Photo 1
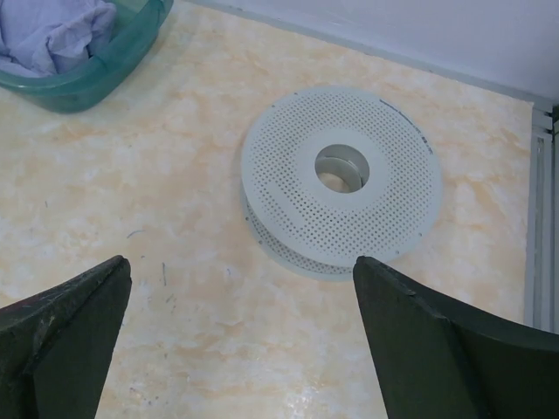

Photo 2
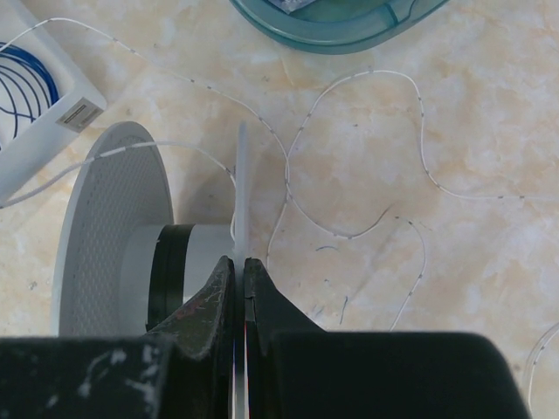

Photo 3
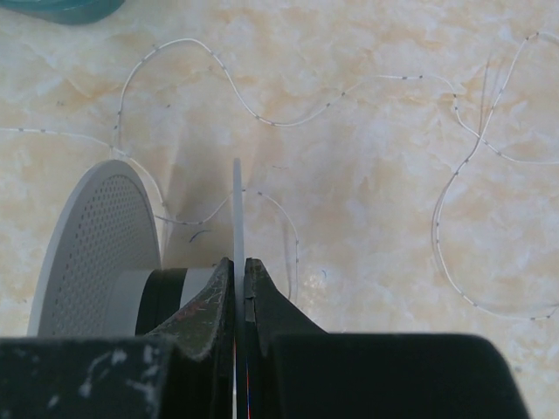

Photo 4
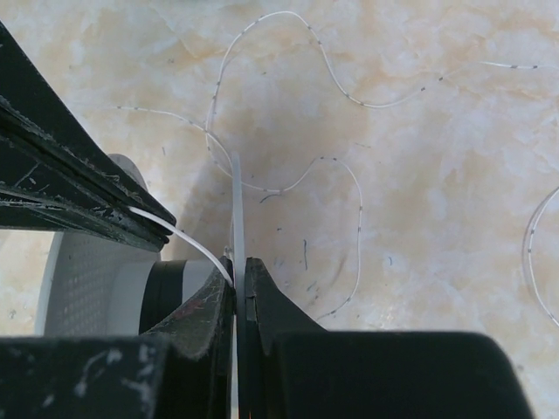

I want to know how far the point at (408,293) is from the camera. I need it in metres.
approx. 0.299m
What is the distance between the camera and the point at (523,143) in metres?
approx. 0.302m
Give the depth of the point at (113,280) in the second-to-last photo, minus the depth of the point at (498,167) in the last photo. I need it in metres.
-0.125m
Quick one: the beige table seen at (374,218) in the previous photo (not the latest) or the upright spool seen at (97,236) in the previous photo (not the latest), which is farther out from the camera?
the beige table
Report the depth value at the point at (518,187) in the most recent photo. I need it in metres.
approx. 0.299m
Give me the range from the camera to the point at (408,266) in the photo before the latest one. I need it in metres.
approx. 0.326m
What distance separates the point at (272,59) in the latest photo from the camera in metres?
approx. 0.328m
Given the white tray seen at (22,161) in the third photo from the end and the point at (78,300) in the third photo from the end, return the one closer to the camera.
the point at (78,300) in the third photo from the end
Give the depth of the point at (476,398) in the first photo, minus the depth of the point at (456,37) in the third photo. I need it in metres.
-0.266m
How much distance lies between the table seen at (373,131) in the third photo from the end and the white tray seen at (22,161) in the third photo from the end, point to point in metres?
approx. 0.292m
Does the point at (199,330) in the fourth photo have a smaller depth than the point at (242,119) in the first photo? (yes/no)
yes
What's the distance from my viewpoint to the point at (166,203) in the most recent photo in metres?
approx. 0.325m
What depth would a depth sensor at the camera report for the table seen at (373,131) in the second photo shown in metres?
approx. 0.331m
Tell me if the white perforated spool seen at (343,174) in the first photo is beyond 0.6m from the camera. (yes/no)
no
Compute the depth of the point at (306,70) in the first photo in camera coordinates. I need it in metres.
approx. 0.504m
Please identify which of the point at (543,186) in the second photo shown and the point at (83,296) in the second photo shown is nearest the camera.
the point at (83,296) in the second photo shown
